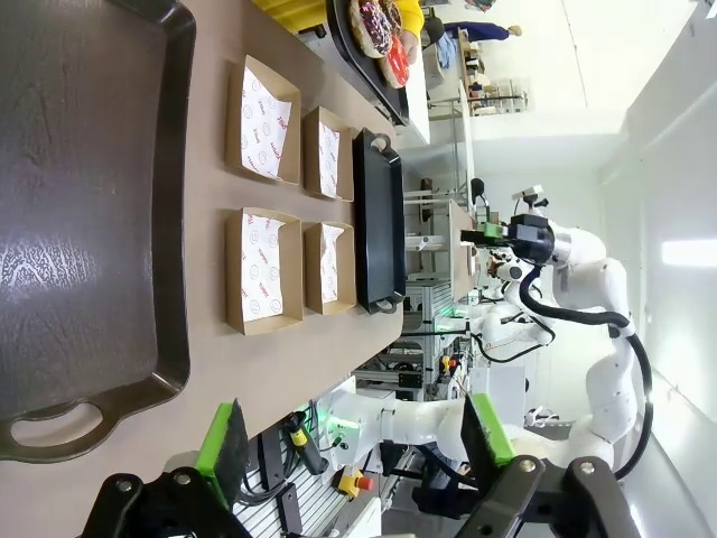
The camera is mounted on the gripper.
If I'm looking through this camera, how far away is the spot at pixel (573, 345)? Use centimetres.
382.7cm

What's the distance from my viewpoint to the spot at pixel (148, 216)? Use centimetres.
33.9cm

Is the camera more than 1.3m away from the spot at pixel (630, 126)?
yep

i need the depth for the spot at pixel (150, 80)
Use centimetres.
32.7cm

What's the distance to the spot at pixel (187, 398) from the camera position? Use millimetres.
383mm

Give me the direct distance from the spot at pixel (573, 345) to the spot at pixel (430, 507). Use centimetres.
227.7cm

